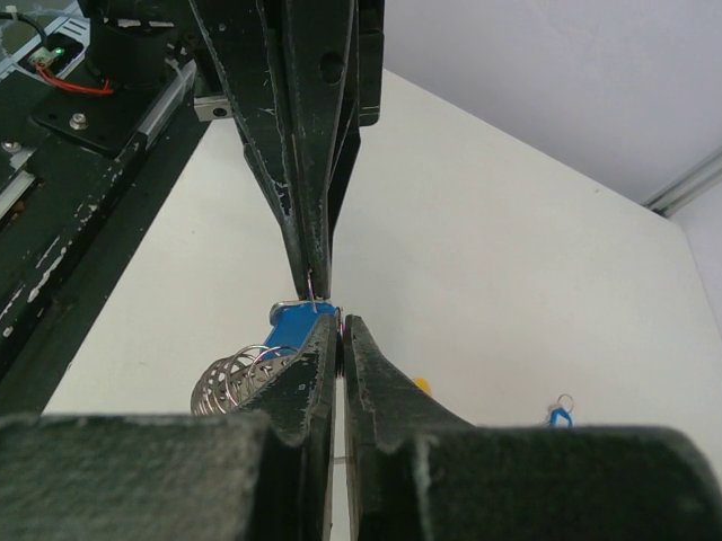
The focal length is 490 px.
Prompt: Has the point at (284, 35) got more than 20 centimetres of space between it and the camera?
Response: No

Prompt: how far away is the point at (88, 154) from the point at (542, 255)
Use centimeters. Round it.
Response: 48 centimetres

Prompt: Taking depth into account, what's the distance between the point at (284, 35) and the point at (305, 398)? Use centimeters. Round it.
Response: 11 centimetres

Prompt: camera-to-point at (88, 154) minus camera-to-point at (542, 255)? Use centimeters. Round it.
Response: -20 centimetres

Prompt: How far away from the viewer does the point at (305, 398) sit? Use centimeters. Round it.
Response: 8 centimetres

